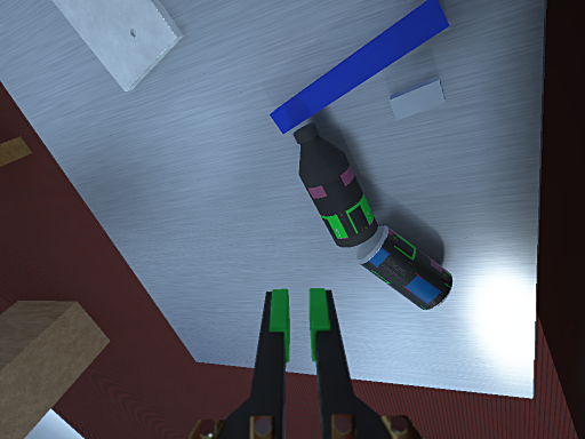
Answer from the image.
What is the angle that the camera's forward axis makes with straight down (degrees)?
39 degrees
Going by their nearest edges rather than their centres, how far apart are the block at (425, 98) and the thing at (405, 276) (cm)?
14.6 centimetres
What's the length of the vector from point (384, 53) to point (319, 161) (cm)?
13.3 centimetres
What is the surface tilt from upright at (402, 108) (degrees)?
90 degrees
